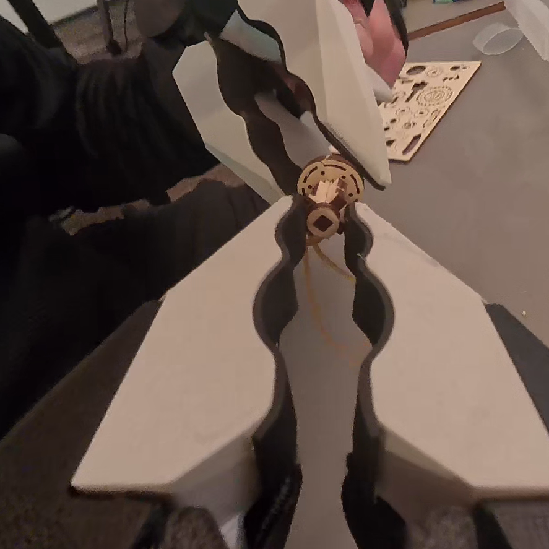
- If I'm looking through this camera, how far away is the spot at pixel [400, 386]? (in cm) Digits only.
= 7.6
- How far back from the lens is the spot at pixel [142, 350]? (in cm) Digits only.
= 8.7
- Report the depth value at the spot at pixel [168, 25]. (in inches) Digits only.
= 8.0
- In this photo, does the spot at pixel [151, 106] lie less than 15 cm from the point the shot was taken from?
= No.
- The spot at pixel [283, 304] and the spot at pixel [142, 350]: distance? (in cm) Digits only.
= 3.1
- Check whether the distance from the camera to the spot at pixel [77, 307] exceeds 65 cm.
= No.
